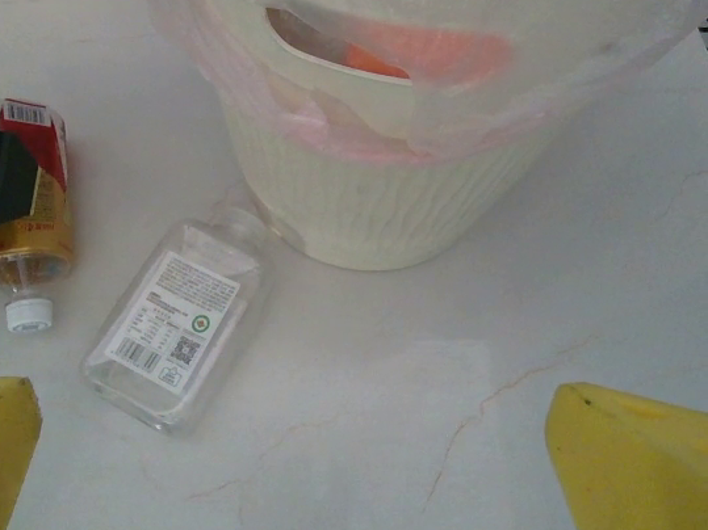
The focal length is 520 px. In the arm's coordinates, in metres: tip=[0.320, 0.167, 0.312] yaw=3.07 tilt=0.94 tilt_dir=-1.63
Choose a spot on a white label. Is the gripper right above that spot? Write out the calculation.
White label: pixel (163, 336)
Going straight down, the gripper lands at: (291, 463)
Error right in the picture ≈ -0.088 m
Error up in the picture ≈ 0.076 m
Picture right, in the arm's axes = (cos(yaw), sin(yaw)) = (cos(3.07), sin(3.07)) = (-0.997, 0.072)
Picture up, in the arm's axes = (-sin(yaw), cos(yaw)) = (-0.072, -0.997)
Move = error right × picture right + error up × picture up = -0.088 × (-0.997, 0.072) + 0.076 × (-0.072, -0.997) = (0.082, -0.082) m
Goal = tip + move = (0.320, 0.167) + (0.082, -0.082) = (0.402, 0.085) m
Distance to move = √(0.082² + (-0.082)²) = 0.116 m
Lined up (within 0.02 m)? 0.116 ≥ 0.02, so no
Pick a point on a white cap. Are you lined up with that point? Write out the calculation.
White cap: pixel (29, 314)
Going straight down, the gripper lands at: (291, 463)
Error right in the picture ≈ -0.194 m
Error up in the picture ≈ 0.096 m
Picture right, in the arm's axes = (cos(yaw), sin(yaw)) = (cos(3.07), sin(3.07)) = (-0.997, 0.072)
Picture up, in the arm's axes = (-sin(yaw), cos(yaw)) = (-0.072, -0.997)
Move = error right × picture right + error up × picture up = -0.194 × (-0.997, 0.072) + 0.096 × (-0.072, -0.997) = (0.187, -0.110) m
Goal = tip + move = (0.320, 0.167) + (0.187, -0.110) = (0.507, 0.057) m
Distance to move = √(0.187² + (-0.110)²) = 0.217 m
Lined up (within 0.02 m)? 0.217 ≥ 0.02, so no
